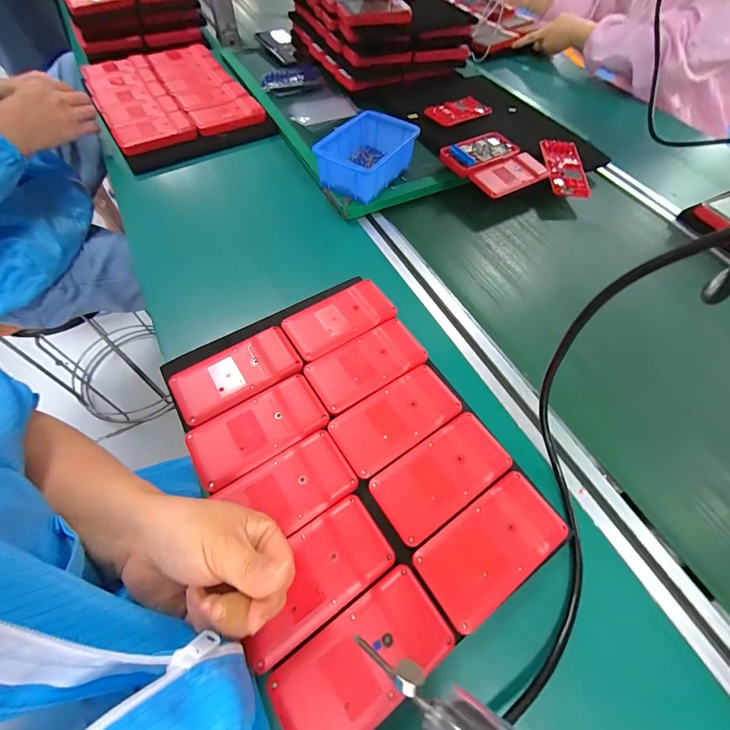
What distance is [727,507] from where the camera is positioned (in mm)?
436

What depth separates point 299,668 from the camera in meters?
0.230

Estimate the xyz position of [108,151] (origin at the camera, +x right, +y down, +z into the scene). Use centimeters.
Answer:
(-42.9, -35.7, 57.1)

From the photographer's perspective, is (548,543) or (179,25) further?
(179,25)

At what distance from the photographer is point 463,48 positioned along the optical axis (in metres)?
0.667

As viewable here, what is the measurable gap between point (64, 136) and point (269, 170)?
0.294 metres

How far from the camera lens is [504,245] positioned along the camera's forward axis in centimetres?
49.8

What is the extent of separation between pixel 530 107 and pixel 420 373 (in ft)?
2.154

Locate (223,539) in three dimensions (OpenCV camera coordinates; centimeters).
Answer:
(-8.5, 10.5, 20.5)

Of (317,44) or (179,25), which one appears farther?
(179,25)

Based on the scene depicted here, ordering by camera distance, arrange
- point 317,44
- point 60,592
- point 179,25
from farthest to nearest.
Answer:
point 179,25, point 317,44, point 60,592

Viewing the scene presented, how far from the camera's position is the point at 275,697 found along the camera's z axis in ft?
0.737

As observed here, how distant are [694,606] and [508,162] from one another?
58.0cm

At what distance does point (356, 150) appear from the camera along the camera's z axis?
0.537 m

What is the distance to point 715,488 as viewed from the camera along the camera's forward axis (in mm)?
450

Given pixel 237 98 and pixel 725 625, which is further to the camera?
pixel 237 98

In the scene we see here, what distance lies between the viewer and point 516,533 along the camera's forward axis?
0.898 feet

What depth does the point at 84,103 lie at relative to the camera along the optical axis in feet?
1.748

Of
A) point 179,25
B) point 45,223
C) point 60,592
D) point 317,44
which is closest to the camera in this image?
point 60,592

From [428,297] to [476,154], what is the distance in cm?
28.4

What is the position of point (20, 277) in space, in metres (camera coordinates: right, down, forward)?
(-0.572, -0.146, 0.568)

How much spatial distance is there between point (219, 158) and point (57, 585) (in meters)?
0.618

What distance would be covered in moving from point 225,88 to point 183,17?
0.320m
